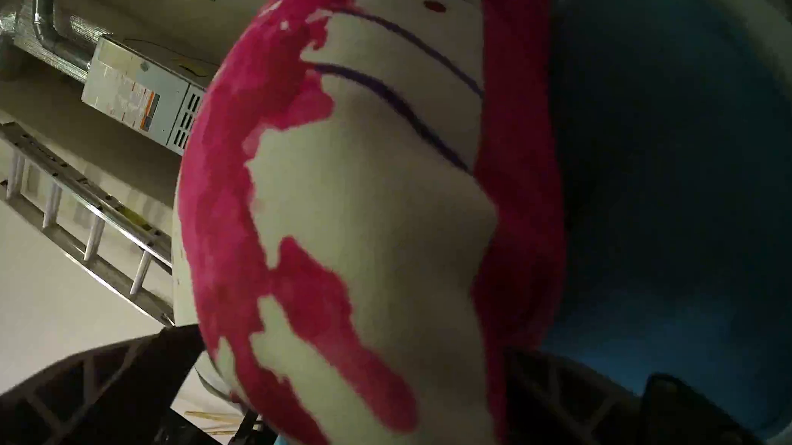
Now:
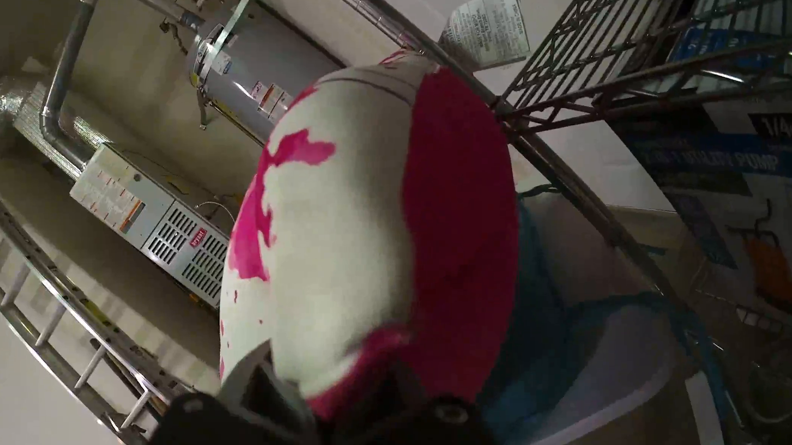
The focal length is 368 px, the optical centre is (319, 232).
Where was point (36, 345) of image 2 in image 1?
[86, 260]
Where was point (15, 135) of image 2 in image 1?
[19, 53]
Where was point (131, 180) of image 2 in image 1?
[139, 71]
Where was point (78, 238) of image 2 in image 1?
[104, 145]
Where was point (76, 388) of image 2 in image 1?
[131, 294]
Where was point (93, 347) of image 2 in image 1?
[140, 252]
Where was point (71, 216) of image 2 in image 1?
[94, 123]
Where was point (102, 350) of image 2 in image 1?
[146, 254]
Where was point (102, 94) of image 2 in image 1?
out of view
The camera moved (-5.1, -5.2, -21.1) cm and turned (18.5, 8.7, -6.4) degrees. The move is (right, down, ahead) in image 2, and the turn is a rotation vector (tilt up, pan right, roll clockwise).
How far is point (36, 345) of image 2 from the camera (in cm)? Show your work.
Same point in image 1: (86, 260)
Lens distortion: too large to triangulate
Estimated depth: about 169.0 cm
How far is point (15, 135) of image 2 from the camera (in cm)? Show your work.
Same point in image 1: (19, 53)
Lens distortion: too large to triangulate
Estimated depth: about 217.2 cm
